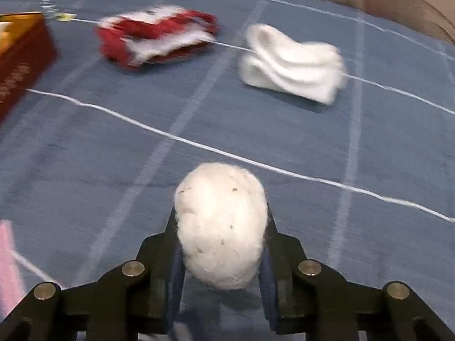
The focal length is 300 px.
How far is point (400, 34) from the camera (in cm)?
31.3
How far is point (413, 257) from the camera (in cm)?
14.4
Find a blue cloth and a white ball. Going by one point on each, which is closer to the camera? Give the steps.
Blue cloth: pixel (387, 186), depth ≈ 17.8 cm
White ball: pixel (221, 205), depth ≈ 9.8 cm
Compare the depths: 9.8 < 17.8
Closer: white ball
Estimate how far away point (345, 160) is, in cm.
19.3
